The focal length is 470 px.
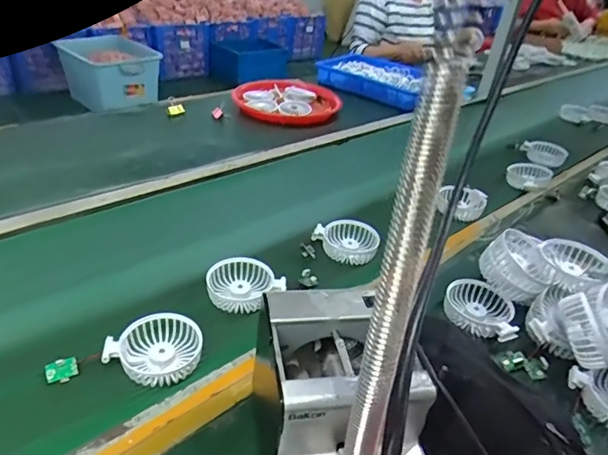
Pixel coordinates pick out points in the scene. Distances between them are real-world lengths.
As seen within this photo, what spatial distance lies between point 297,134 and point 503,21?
0.55 metres

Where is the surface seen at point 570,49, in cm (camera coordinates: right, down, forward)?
(75.2, -50.5, 134.2)

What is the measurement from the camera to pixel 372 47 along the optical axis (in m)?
1.48

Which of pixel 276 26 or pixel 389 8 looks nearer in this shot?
pixel 389 8

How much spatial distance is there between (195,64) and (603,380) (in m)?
2.64

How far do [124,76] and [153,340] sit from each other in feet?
6.77

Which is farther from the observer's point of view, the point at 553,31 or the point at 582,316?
the point at 553,31

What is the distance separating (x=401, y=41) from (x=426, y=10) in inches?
4.93

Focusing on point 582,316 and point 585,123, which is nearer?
point 582,316

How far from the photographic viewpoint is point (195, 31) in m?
2.60

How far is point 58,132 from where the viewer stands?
988mm

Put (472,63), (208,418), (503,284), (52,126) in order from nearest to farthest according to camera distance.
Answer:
(208,418) < (503,284) < (52,126) < (472,63)

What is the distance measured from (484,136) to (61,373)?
1.17 m

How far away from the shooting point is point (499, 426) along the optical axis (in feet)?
1.50

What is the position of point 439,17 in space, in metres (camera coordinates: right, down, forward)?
(0.407, -0.629, 1.422)

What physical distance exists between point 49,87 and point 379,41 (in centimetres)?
185.9

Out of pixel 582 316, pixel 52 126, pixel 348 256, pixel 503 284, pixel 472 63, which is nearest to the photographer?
pixel 582 316

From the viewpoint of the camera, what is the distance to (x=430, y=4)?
1.40 metres

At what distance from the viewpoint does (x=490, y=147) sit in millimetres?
1155

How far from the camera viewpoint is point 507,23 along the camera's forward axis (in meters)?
1.11

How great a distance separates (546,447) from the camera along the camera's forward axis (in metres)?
0.44

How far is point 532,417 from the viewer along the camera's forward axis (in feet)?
1.45

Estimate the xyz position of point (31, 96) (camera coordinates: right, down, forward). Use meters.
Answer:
(-1.422, -0.681, 2.475)
